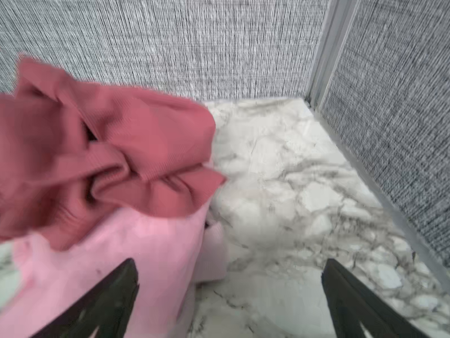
With the gripper as reference, the brighter pink cloth at (165, 244) sits to the left.
With the gripper as reference, the dark red cloth at (51, 180) sits to the left.
The fingertips would come level with the brighter pink cloth at (165, 244) after a forward move of 35 mm.
In the camera picture, the jaws need to travel toward the dark red cloth at (51, 180) by going up.
